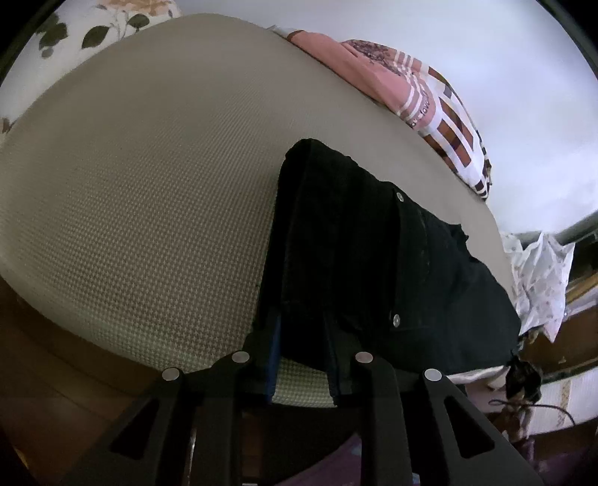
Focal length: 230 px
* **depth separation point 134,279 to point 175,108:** 49 millimeters
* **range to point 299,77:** 277 millimeters
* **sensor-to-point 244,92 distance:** 208 millimeters
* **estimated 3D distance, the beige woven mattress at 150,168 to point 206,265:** 86 millimeters
